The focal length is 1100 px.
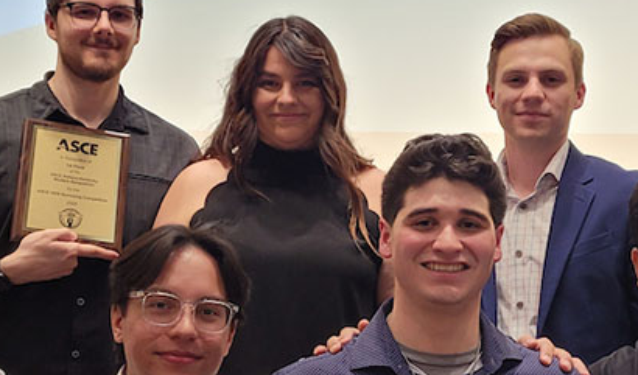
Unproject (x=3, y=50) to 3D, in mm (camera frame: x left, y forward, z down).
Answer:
(1345, 4796, -586)

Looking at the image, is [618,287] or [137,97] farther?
[137,97]

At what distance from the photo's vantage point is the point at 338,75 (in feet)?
8.82

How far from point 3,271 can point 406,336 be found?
3.64 ft

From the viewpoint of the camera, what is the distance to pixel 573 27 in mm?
4460

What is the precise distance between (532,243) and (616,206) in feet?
0.73

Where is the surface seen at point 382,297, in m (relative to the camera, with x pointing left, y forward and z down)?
(-0.15, 2.62, 0.26)

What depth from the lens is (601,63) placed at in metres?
4.44

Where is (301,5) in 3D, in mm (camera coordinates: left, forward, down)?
(74, 4642, -766)

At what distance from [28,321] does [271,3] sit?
2.24 m

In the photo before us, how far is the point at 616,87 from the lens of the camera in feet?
14.5

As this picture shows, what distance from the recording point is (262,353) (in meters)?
2.53

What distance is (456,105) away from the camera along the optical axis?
4.50 meters

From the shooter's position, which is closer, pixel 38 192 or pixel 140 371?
pixel 140 371

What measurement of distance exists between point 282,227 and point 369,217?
0.72 feet

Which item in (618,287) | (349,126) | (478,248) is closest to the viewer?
(478,248)

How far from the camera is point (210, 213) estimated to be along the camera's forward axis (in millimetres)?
2610

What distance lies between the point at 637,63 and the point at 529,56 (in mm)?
1914

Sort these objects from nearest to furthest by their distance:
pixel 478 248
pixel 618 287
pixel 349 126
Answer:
pixel 478 248 < pixel 618 287 < pixel 349 126

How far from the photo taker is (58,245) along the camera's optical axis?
8.61 feet

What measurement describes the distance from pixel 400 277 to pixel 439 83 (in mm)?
2611

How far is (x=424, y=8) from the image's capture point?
4.55 meters
